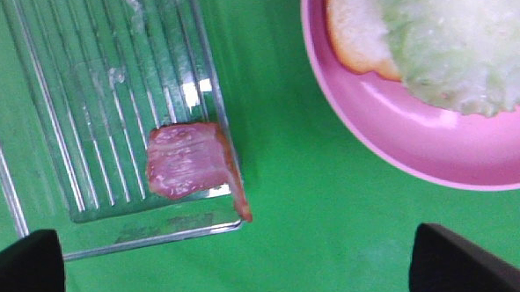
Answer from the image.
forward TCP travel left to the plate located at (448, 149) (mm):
147
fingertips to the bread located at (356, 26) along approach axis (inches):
6.0
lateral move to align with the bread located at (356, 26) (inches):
right 2.8
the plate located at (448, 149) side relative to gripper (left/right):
right
